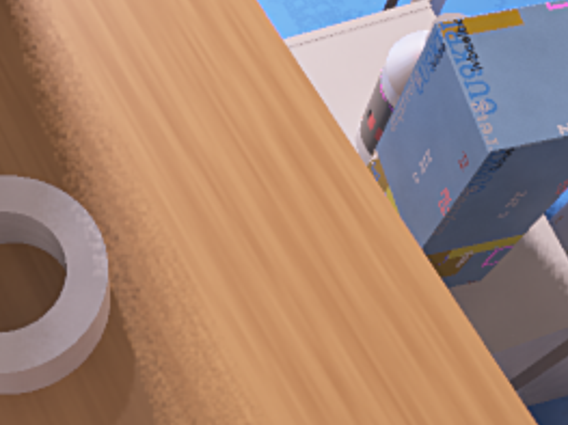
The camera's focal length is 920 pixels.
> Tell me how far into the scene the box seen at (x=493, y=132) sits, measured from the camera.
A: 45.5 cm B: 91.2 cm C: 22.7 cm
A
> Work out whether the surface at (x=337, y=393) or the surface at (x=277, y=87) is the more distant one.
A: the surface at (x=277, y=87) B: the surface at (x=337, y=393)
A
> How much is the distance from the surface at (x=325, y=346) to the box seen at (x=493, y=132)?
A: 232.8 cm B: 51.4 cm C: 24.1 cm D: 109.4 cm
C
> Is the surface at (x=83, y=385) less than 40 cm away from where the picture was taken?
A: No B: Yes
B
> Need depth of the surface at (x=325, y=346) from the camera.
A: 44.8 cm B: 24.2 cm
B
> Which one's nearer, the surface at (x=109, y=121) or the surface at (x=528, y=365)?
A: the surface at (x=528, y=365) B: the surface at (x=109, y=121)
B
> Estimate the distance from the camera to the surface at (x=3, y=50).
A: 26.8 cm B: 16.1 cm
A
